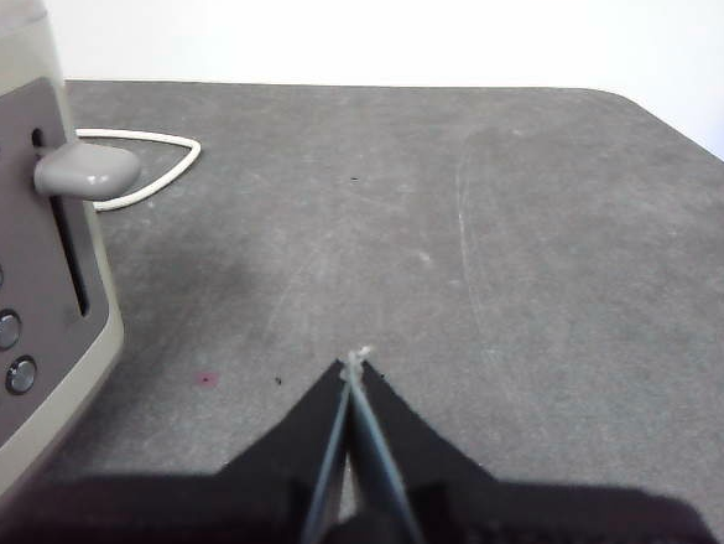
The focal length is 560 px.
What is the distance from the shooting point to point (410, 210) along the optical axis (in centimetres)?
45.2

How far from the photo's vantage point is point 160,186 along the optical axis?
46.1 centimetres

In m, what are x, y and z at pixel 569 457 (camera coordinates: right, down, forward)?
(0.096, 0.085, 0.260)

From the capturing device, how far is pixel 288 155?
1.739 ft

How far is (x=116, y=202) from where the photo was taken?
43.4 centimetres

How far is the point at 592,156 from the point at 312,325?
1.219 ft

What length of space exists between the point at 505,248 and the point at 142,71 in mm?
539

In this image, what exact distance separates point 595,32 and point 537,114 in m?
0.15

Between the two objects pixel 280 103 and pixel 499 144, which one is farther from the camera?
pixel 280 103

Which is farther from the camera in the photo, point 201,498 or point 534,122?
point 534,122

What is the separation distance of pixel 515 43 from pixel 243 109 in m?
0.36

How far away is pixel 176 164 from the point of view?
50.2 centimetres

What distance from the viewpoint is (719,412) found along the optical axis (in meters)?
0.29

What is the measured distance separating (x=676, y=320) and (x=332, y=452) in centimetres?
32.0

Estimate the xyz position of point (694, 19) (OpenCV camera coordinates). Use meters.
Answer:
(0.418, -0.318, 0.698)

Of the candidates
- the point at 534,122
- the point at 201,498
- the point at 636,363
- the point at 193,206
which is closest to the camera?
the point at 201,498

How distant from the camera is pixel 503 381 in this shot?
29.8cm

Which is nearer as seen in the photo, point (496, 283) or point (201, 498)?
point (201, 498)

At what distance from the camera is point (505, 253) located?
0.40 metres

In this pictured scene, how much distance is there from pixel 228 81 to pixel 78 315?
0.56 m

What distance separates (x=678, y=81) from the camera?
744mm

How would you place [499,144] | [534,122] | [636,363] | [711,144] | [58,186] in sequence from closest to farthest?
1. [58,186]
2. [636,363]
3. [499,144]
4. [534,122]
5. [711,144]

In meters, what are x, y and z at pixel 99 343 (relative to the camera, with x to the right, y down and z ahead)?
(-0.117, 0.032, 0.249)
